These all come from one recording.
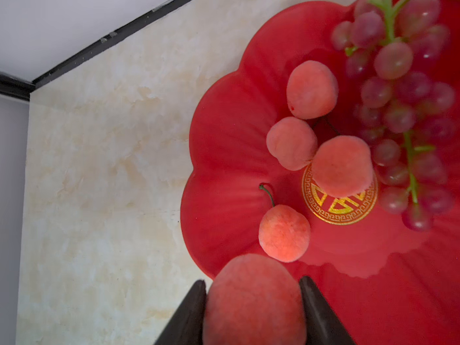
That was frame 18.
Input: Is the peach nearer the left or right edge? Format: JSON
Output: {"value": "right"}
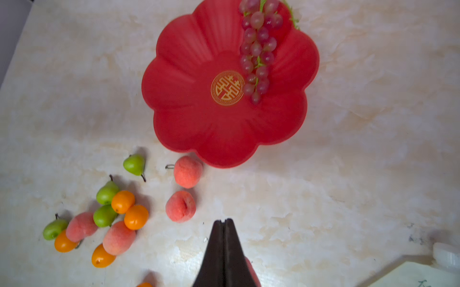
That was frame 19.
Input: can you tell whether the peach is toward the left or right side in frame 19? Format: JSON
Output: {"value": "left"}
